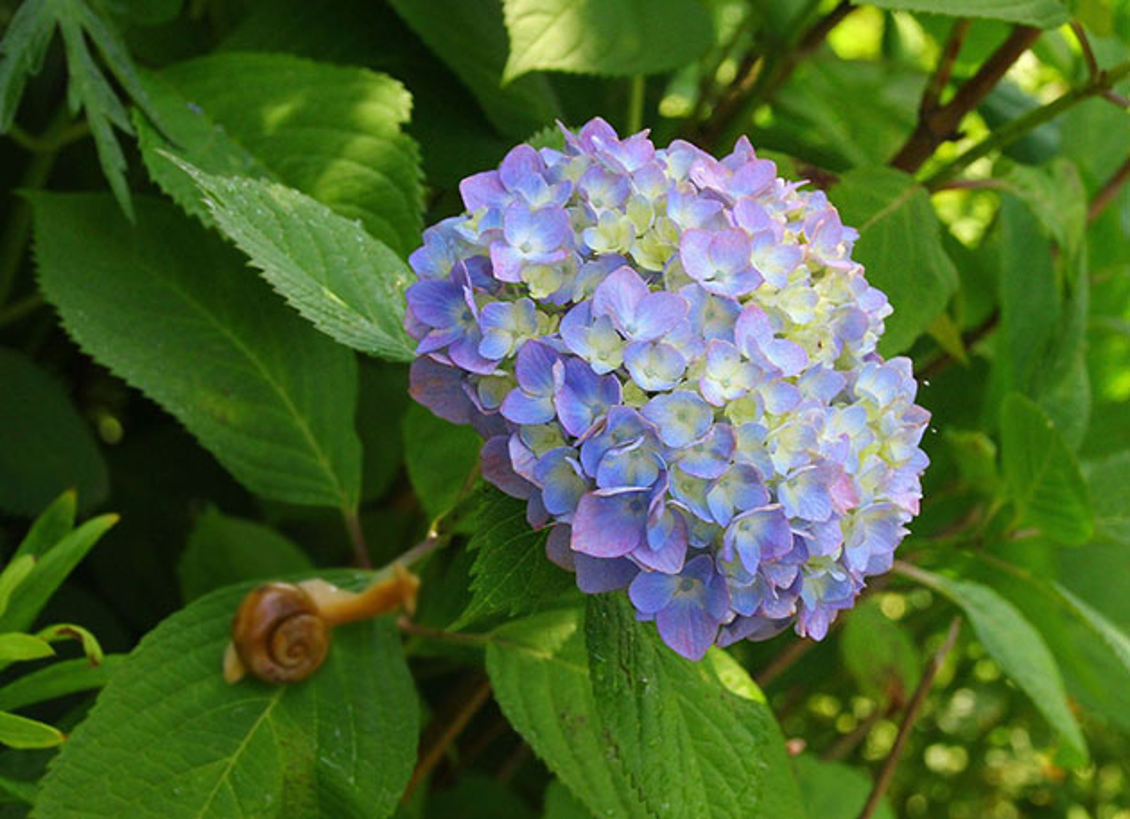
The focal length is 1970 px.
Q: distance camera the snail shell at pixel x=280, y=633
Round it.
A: 0.54 m.
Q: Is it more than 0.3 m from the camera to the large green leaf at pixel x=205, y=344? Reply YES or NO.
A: YES.
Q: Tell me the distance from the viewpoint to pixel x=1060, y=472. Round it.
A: 0.63 m.
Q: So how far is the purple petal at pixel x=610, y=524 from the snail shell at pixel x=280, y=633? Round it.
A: 0.14 m.
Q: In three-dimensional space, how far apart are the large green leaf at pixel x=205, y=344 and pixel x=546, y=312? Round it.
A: 0.17 m.
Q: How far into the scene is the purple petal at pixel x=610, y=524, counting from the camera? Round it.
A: 0.44 m.
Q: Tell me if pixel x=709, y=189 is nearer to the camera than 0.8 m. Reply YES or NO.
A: YES.
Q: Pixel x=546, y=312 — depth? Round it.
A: 0.46 m.
